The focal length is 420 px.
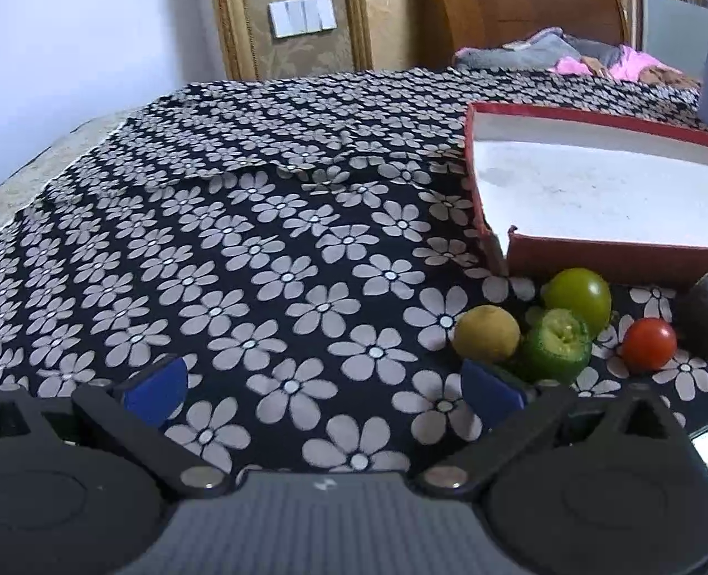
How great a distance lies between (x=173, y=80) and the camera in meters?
0.80

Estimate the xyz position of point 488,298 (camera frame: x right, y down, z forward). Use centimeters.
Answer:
(6.6, 0.6, 19.8)

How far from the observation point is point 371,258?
0.23 metres

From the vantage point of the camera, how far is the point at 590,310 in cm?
16.1

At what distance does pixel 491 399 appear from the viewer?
0.354ft

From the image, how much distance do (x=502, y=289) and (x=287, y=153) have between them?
24.6 cm

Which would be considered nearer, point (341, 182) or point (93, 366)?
point (93, 366)

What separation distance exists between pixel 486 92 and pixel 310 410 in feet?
1.54

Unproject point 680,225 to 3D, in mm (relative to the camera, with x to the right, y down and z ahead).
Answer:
(239, -39, 230)

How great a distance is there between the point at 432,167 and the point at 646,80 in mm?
1602

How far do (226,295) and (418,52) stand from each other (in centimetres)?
118.5

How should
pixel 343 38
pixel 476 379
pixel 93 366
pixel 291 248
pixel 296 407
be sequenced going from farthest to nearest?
pixel 343 38
pixel 291 248
pixel 93 366
pixel 296 407
pixel 476 379

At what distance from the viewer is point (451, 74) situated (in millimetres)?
555

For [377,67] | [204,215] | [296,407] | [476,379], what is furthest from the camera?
[377,67]

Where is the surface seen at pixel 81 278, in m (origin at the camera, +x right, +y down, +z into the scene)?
(-0.187, -0.003, 0.243)

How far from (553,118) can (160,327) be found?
0.34 metres

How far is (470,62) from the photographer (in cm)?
101.3

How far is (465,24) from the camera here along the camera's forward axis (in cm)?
102.5

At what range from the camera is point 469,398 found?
123 mm

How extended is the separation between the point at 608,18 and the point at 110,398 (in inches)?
100.45

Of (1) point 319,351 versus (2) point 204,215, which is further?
(2) point 204,215

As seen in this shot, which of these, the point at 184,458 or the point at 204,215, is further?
the point at 204,215

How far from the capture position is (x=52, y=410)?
2.79 inches
